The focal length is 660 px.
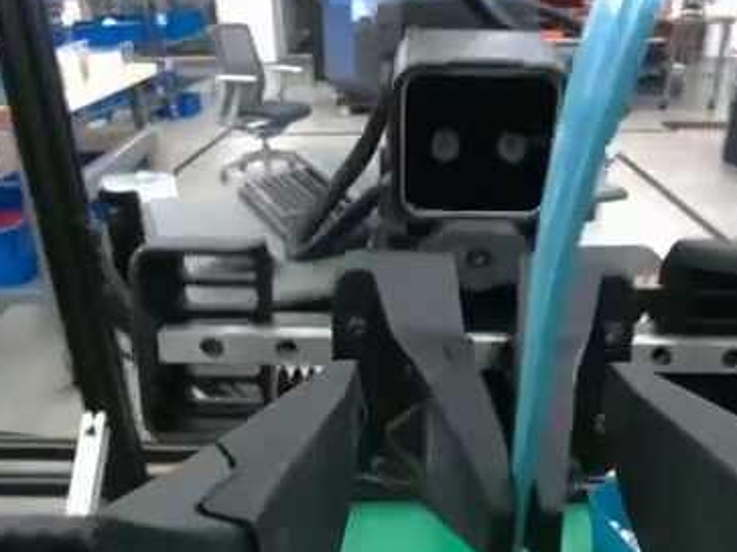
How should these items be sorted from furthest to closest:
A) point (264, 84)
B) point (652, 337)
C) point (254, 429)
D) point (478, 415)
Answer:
point (264, 84) > point (652, 337) > point (478, 415) > point (254, 429)

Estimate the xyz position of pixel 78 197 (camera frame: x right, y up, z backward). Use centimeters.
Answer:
(-23.8, 6.4, -56.4)

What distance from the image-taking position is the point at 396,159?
19.1 centimetres

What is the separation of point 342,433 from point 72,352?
1.911 ft

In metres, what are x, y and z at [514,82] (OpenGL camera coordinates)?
(0.040, 0.053, -0.181)

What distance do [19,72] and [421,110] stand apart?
0.445 meters

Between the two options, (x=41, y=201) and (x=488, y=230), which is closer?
(x=488, y=230)

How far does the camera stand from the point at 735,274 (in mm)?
169

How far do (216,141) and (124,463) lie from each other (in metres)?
4.050

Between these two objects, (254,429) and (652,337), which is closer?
(254,429)

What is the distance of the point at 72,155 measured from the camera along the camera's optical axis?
557 mm

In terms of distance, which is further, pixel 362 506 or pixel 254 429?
pixel 362 506

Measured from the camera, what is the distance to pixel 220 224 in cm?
129.4

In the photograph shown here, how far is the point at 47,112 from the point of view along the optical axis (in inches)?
21.04

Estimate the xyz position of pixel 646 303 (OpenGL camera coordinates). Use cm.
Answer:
(7.7, -0.8, -17.8)

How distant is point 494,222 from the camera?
0.644ft

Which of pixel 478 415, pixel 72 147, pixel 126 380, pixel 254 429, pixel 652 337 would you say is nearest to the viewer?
pixel 254 429

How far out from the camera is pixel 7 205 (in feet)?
8.710

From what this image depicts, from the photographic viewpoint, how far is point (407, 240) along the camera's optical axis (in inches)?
7.76

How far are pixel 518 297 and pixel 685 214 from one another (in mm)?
4351

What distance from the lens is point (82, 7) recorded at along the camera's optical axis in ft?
16.440

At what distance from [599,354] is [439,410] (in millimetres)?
48

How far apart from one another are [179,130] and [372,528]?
4566 millimetres
